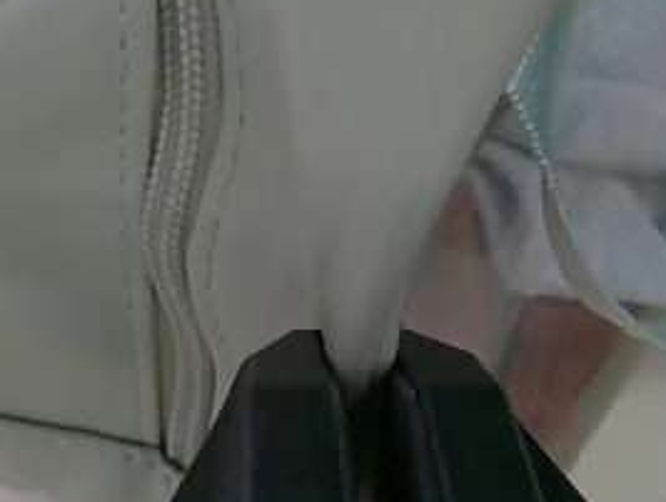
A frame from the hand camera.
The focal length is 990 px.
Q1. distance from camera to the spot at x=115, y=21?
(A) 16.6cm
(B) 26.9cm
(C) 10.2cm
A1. (C) 10.2cm

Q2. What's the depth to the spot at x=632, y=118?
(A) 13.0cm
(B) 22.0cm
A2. (B) 22.0cm

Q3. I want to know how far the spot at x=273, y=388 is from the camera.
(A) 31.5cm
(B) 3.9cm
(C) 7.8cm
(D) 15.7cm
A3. (C) 7.8cm

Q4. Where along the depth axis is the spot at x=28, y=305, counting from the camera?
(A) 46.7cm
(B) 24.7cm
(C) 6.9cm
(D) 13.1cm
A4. (D) 13.1cm

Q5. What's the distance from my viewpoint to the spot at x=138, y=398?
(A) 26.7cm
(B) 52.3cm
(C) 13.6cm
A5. (C) 13.6cm

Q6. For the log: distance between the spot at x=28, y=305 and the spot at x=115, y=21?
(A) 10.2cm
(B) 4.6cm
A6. (B) 4.6cm

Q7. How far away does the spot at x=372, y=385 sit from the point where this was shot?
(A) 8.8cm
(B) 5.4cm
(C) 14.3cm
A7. (A) 8.8cm

